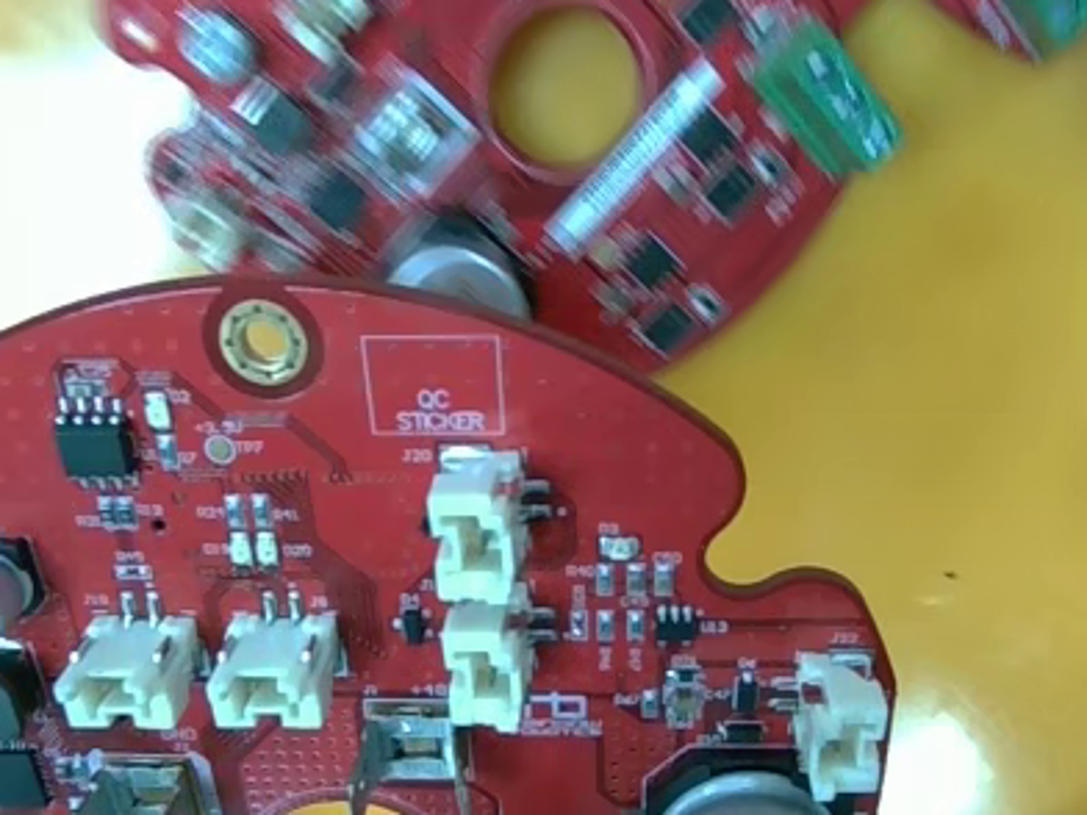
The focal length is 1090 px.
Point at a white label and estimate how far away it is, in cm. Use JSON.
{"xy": [683, 101], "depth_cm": 13.3}
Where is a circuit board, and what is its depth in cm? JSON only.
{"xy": [225, 561], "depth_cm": 9.1}
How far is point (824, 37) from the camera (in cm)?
12.6
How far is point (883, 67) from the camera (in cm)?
13.7
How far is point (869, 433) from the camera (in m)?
0.155
